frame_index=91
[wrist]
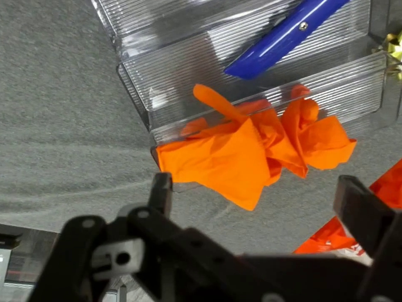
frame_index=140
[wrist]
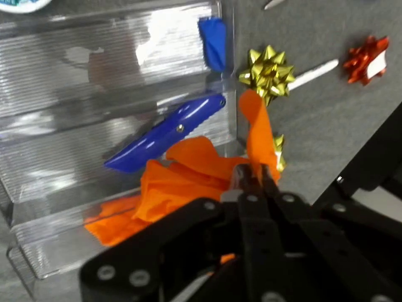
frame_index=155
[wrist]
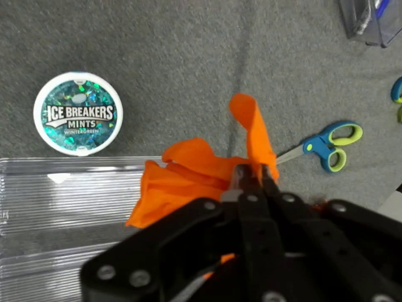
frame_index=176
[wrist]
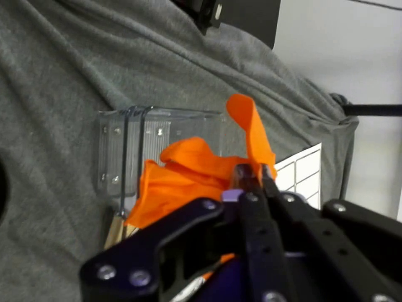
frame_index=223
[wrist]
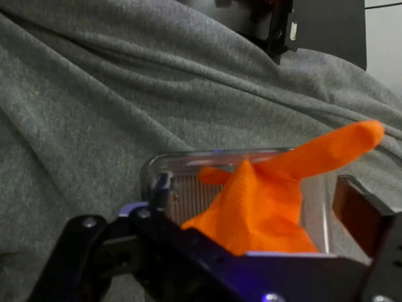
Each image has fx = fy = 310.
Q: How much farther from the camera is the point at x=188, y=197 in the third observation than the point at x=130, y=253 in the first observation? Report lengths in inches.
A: 2.3 in
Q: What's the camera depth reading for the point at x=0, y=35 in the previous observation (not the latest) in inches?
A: 9.6 in
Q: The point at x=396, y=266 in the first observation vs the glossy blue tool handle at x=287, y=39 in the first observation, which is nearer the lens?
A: the point at x=396, y=266 in the first observation
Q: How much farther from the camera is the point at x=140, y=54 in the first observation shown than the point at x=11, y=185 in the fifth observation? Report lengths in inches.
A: 5.7 in
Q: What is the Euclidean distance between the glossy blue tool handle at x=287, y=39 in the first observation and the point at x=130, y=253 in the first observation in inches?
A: 10.1 in
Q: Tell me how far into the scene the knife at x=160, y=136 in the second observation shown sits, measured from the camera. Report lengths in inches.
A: 12.4 in
